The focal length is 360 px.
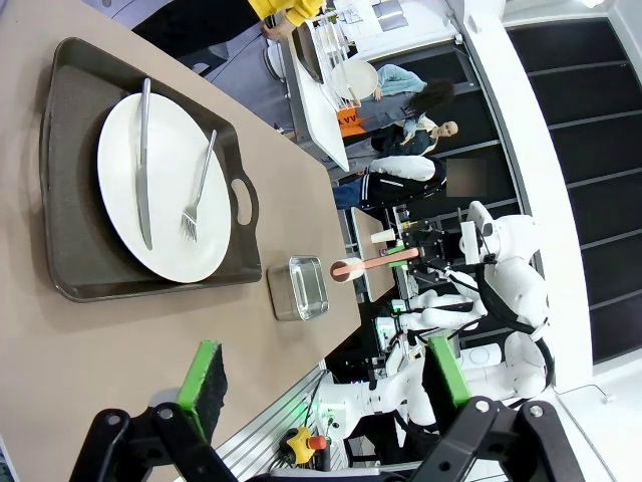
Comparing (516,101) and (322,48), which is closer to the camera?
(322,48)

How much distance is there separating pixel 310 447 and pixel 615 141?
5172mm

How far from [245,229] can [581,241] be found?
15.652 ft

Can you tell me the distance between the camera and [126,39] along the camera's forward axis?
15.94 inches

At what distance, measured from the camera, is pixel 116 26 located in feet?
1.26

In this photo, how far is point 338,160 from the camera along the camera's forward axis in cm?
165.0

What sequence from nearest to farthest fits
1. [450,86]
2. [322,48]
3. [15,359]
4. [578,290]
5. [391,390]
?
[15,359] → [391,390] → [322,48] → [450,86] → [578,290]

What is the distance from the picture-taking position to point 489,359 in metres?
4.35

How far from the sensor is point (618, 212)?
3635mm

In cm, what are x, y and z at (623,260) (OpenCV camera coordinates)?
(403.9, 18.8, 364.2)

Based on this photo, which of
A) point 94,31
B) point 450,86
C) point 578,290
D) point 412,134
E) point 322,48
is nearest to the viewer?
point 94,31

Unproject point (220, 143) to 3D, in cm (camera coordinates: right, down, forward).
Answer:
(-17.0, -17.6, 58.8)

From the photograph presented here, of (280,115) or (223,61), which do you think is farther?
(280,115)

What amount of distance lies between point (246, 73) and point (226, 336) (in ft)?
8.45

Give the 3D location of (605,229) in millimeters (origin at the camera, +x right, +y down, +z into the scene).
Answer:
(3728, -221, 3723)

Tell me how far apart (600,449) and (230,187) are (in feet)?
12.36

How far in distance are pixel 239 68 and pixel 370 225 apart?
1.53 meters

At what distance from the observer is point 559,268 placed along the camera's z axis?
388.3 cm

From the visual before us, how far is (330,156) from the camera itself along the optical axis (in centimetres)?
151.7

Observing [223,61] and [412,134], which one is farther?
[412,134]

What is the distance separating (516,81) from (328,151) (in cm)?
391.2

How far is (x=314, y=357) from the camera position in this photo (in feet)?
2.63

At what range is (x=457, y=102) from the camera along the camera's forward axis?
447.4 centimetres
